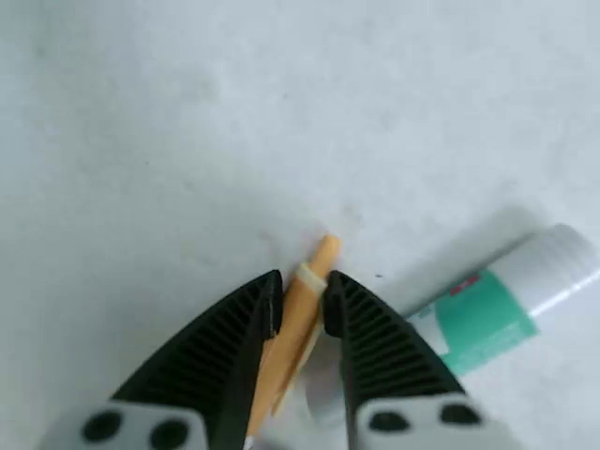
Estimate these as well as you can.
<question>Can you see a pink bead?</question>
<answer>No</answer>
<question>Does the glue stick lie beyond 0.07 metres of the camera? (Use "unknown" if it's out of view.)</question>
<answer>Yes</answer>
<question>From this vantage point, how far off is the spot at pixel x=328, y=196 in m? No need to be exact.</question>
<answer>That's 0.14 metres.</answer>
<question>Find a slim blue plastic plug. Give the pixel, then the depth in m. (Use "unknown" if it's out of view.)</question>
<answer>unknown</answer>
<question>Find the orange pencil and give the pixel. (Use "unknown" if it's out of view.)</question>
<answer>x=323, y=251</answer>
